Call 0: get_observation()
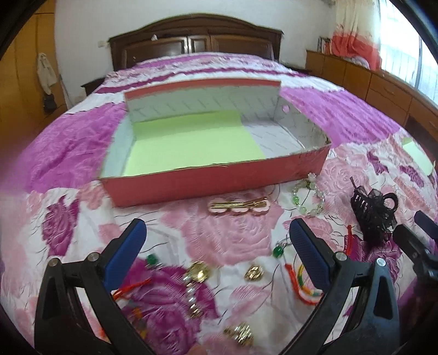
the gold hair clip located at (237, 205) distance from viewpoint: 0.169m.
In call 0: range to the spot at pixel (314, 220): 0.152m.
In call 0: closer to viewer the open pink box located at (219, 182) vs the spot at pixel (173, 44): The open pink box located at (219, 182).
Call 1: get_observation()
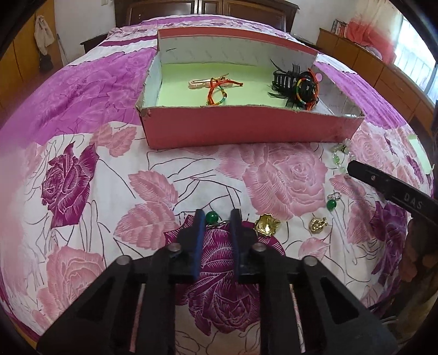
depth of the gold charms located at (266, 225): 0.116m.
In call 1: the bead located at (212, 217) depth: 0.114m.
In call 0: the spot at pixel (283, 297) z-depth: 0.101m.
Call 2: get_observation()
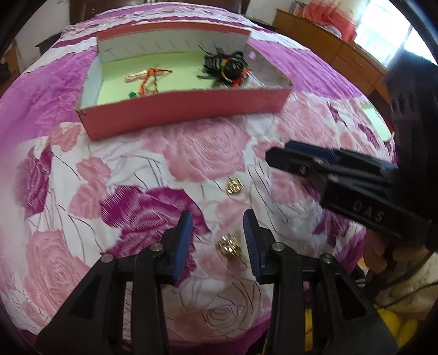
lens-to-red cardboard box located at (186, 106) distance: 0.161m.
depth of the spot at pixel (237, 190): 0.155m.
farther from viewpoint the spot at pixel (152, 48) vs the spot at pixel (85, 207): The spot at pixel (152, 48).
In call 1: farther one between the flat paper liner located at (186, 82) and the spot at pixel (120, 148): The flat paper liner located at (186, 82).
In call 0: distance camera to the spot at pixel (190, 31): 1.331m.
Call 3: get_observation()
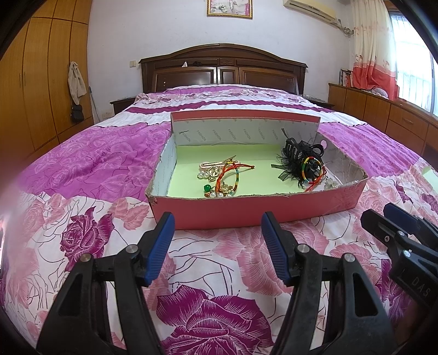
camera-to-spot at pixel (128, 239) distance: 0.145m.
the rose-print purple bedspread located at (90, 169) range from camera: 0.260m.
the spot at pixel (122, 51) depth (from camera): 1.441m.
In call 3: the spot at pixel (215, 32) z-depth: 1.442m.
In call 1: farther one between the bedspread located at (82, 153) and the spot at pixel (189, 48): The spot at pixel (189, 48).
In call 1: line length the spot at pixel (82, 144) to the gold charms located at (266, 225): 0.198m.
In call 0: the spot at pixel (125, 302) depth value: 0.093m.
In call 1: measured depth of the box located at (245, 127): 0.138m.
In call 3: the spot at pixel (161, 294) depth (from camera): 0.103m.
